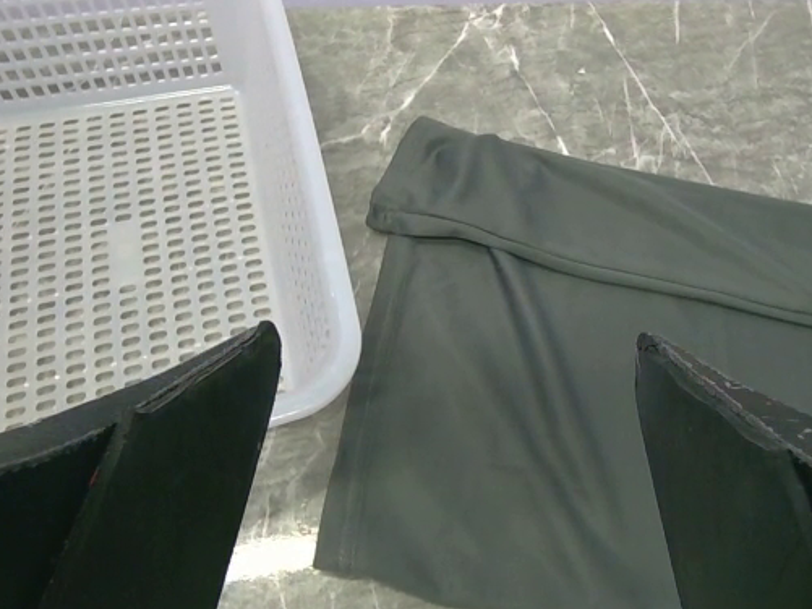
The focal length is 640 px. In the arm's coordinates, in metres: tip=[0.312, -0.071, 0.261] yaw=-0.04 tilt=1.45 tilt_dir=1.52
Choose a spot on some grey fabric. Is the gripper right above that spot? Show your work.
Grey fabric: pixel (491, 488)
Going straight down, the gripper lands at: (418, 533)
Offset right in the image ≈ 0.042 m
Offset up in the image ≈ 0.026 m
Image right, in the arm's axes = (cos(yaw), sin(yaw)) = (cos(-0.04), sin(-0.04)) = (0.999, -0.040)
Image up, in the arm's axes = (-sin(yaw), cos(yaw)) = (0.040, 0.999)
Move = offset right * image right + offset up * image up = 0.042 * (0.999, -0.040) + 0.026 * (0.040, 0.999) = (0.043, 0.024) m
New position = tip + move = (0.312, -0.071) + (0.043, 0.024) = (0.355, -0.047) m
Length of the move = sqrt(0.043^2 + 0.024^2) = 0.049 m
Lined up (within 0.02 m)? 0.049 >= 0.02, so no
